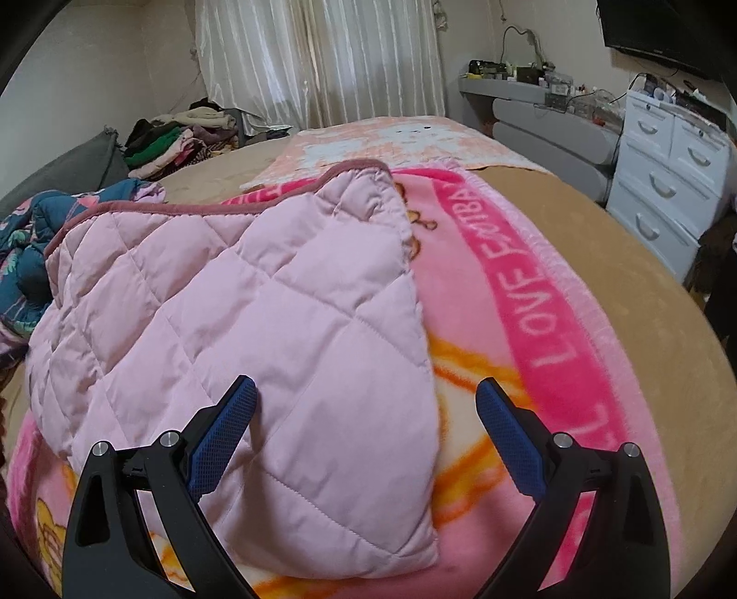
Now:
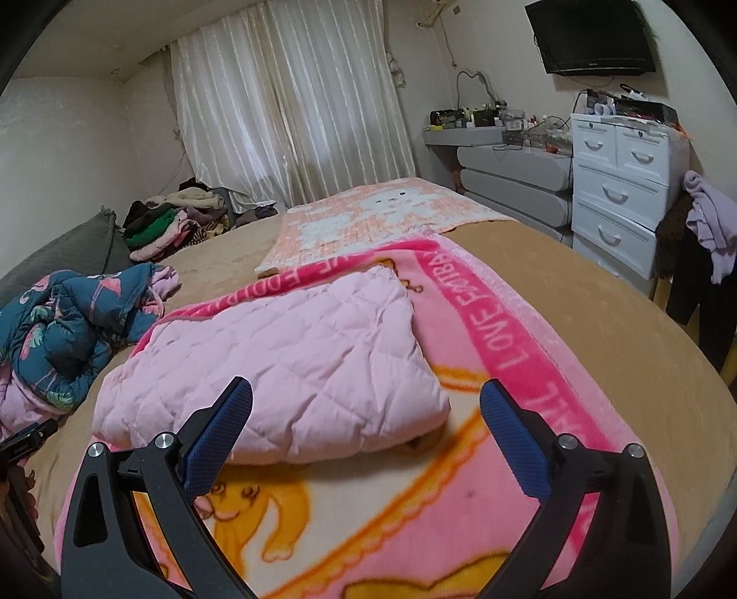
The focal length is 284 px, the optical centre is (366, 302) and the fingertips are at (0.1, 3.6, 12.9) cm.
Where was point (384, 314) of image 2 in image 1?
[378, 248]
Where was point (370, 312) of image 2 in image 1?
[359, 241]
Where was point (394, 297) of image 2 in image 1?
[396, 228]
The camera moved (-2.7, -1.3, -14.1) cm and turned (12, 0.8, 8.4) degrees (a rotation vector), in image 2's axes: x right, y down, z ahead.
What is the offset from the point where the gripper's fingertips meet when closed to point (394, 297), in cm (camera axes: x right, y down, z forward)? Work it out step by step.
Match in image 1: (396, 228)
Lens distortion: too large to triangulate
Estimated depth ≈ 37.9 cm
Right of the camera = (x − centre x) × depth ÷ focal length = (394 − 366) × 37.9 ÷ 284 = 3.7 cm
Down from the camera = (y − centre y) × depth ÷ focal length = (297 − 302) × 37.9 ÷ 284 = -0.7 cm
Offset = (right, down, depth) − fingertips = (3.7, -0.7, 37.9) − (0.1, 3.6, 12.9) = (3.6, -4.3, 25.0) cm
Between the fingers? no
